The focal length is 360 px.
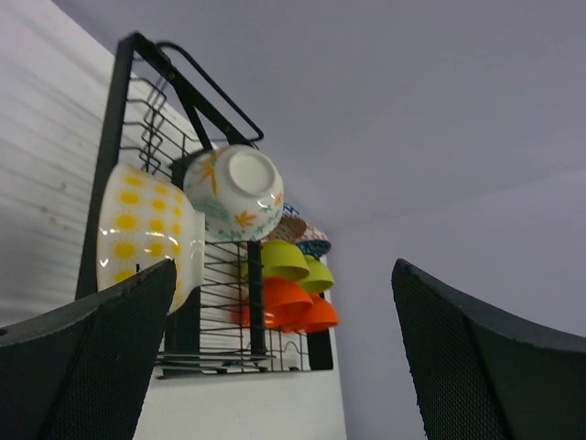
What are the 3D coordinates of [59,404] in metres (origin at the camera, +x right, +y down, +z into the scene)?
(-0.053, 0.041, 0.079)

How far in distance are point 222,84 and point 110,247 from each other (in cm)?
37.0

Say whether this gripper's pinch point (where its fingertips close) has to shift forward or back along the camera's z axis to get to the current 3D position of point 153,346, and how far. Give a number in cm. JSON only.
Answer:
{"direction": "back", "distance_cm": 2.0}

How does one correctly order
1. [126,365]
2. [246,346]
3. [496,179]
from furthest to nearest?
[496,179] > [246,346] > [126,365]

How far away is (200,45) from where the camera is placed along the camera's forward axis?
44.3 cm

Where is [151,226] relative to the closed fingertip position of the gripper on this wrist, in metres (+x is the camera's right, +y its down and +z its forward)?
(-0.080, -0.022, 0.064)

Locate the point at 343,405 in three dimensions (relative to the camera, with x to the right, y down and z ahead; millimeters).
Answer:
(117, 474, 922)

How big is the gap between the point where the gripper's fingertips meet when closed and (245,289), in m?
0.434

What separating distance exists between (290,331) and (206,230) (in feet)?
1.188

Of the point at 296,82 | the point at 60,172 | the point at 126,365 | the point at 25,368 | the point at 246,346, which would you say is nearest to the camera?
the point at 25,368

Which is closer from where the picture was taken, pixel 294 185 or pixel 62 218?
pixel 62 218

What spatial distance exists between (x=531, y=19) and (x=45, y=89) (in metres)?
0.586

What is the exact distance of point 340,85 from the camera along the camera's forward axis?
0.531 m

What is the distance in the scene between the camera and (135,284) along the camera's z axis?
11.5 cm

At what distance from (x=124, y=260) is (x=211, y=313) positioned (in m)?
0.316

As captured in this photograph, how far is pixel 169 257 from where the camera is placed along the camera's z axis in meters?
0.217

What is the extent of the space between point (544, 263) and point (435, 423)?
3.127 feet

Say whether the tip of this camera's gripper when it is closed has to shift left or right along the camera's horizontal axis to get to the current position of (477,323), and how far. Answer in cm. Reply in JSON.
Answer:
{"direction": "right", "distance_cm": 4.9}

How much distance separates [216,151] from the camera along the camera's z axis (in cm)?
38.9

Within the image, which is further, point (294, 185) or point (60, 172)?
point (294, 185)

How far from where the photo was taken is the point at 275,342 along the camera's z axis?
2.064 feet

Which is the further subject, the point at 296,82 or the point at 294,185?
the point at 294,185

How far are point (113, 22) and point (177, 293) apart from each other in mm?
354

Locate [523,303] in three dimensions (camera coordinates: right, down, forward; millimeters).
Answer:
(544, 196, 856)

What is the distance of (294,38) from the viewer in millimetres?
449

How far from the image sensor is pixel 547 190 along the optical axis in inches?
36.21

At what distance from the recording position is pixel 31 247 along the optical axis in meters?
0.301
